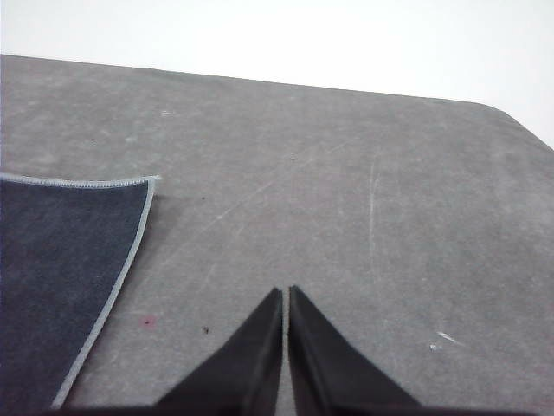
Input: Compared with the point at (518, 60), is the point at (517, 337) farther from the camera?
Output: No
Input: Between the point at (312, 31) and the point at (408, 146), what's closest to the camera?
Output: It's the point at (408, 146).
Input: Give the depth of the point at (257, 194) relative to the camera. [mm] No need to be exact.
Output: 379mm, roughly.
